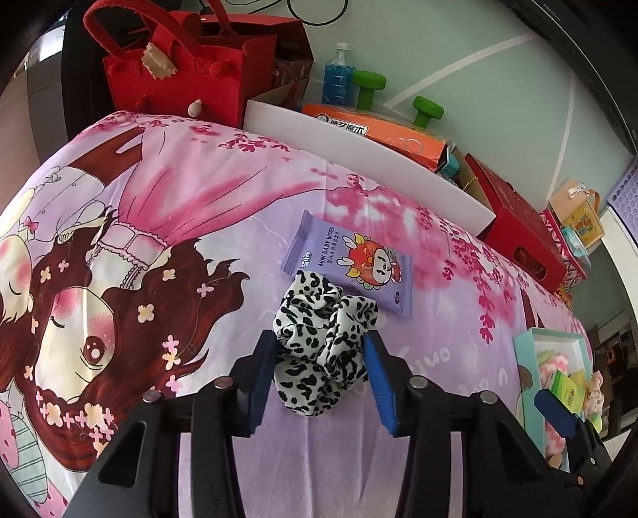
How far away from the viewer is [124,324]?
115mm

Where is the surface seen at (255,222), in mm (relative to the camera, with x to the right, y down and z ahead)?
(-51, -42, 192)

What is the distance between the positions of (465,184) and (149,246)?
52.6 centimetres

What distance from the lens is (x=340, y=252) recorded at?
0.178 meters

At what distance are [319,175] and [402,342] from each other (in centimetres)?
19.1

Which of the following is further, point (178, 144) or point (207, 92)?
point (207, 92)

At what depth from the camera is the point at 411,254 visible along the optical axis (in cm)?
23.1

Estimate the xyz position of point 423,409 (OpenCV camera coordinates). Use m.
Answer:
(0.032, 0.041, 0.061)

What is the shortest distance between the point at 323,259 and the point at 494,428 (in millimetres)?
144

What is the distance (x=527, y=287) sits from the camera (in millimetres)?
295

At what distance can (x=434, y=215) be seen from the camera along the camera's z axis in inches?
11.83

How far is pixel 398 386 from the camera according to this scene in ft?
0.243

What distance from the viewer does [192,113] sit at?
0.886ft

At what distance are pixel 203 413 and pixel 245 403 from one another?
0.046ft

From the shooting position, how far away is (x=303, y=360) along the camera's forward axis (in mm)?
114

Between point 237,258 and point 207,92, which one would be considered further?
point 207,92

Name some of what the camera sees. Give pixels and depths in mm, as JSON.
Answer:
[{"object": "cartoon-print bedsheet", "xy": [207, 191], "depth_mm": 194}, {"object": "wipes packet", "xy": [351, 263], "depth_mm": 175}, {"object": "leopard-print scrunchie", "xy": [325, 343], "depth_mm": 112}]

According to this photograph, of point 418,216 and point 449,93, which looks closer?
point 418,216
